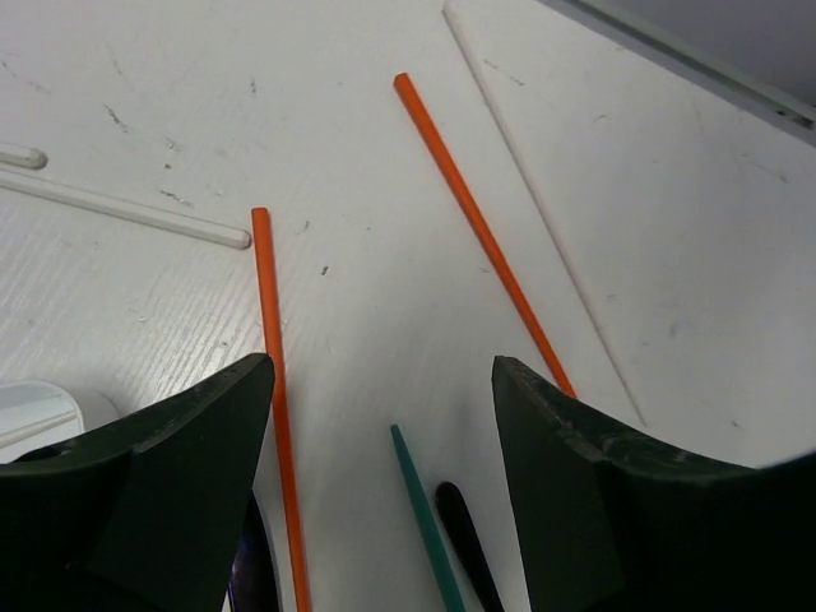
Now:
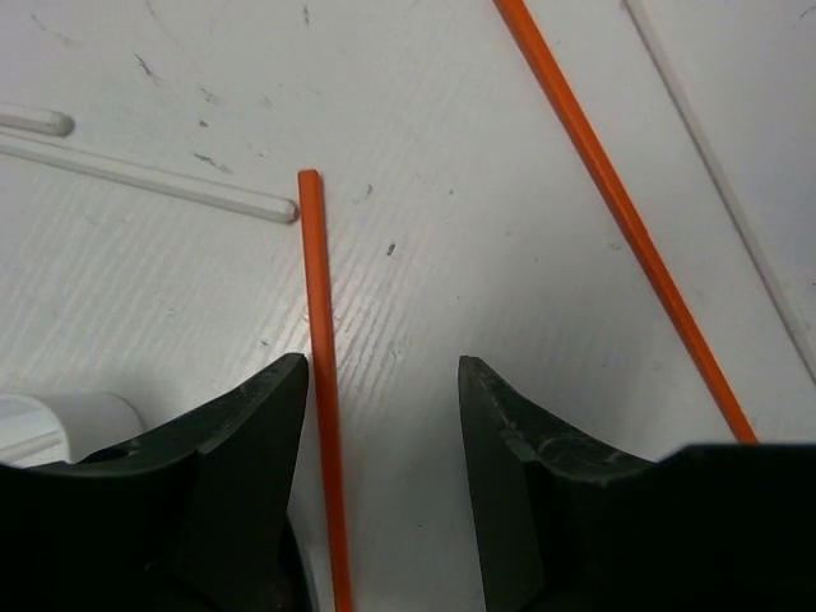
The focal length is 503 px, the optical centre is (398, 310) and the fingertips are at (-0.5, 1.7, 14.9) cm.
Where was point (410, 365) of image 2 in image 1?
[341, 360]
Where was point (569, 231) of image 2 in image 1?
[453, 259]
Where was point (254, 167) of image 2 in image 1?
[212, 203]
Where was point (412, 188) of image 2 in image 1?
[339, 224]
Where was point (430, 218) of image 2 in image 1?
[353, 247]
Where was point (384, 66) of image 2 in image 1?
[316, 132]
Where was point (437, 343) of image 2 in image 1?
[362, 342]
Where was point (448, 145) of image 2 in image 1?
[365, 194]
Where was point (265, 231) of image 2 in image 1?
[223, 254]
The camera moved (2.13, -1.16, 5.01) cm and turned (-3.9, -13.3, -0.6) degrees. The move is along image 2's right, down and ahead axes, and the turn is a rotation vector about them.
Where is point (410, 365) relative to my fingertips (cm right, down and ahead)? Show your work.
In image 1: (341, 360)
Lens distortion: small
With the camera's turn undone = (341, 360) rotated by (3.9, 13.3, 0.6) degrees = (458, 325)
Disparity in x = 458 - 410 = 48 px
Pixels from centre = 458 - 398 = 60 px
Depth = (focal length * move right - pixels from centre * move ahead) / disparity = (503 * 2.13 - 60 * 5.01) / 48 = (1071.39 - 300.6) / 48 = 770.79 / 48 = 16.1 cm
Right of the camera = (x - centre x) * depth / focal length = (410 - 398) * 16.1 / 503 = 0.4 cm
Down from the camera = (y - centre y) * depth / focal length = (365 - 310) * 16.1 / 503 = 1.8 cm
From the fingertips = (right, down, depth) - fingertips = (0.4, 1.8, 16.1) - (-0.5, 1.7, 14.9) = (0.9, 0.1, 1.2) cm
Between the fingers? maybe
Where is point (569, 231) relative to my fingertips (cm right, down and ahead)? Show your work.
In image 1: (453, 259)
Lens distortion: small, but the point shifts too little to triangulate reliably
Depth: about 16.4 cm
Right of the camera = (x - centre x) * depth / focal length = (569 - 398) * 16.4 / 503 = 5.6 cm
Down from the camera = (y - centre y) * depth / focal length = (231 - 310) * 16.4 / 503 = -2.6 cm
From the fingertips = (right, down, depth) - fingertips = (5.6, -2.6, 16.4) - (-0.5, 1.7, 14.9) = (6.1, -4.3, 1.5) cm
Between the fingers? no
